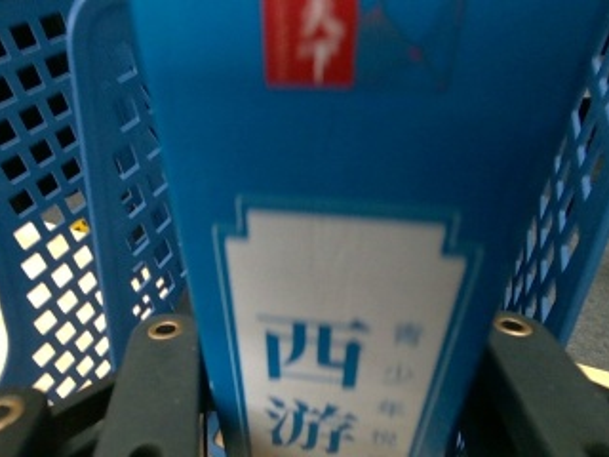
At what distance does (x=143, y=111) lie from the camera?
0.592 ft

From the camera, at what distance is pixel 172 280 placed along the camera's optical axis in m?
0.23

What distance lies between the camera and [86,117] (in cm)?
15.4

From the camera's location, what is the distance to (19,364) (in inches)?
9.18

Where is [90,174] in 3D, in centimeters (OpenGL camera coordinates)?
(-8.6, 2.2, -16.1)

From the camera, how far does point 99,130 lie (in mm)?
160

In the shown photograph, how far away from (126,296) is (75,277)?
0.267 ft

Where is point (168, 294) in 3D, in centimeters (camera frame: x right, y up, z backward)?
(-7.6, -3.7, -22.7)

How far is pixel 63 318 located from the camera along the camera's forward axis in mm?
248

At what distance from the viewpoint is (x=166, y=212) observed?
20.9 centimetres

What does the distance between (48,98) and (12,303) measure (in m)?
0.12

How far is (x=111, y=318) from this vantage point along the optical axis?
18.8 cm

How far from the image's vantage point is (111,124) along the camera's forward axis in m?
0.17

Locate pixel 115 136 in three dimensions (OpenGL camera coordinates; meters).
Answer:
(-0.079, 0.039, -0.167)
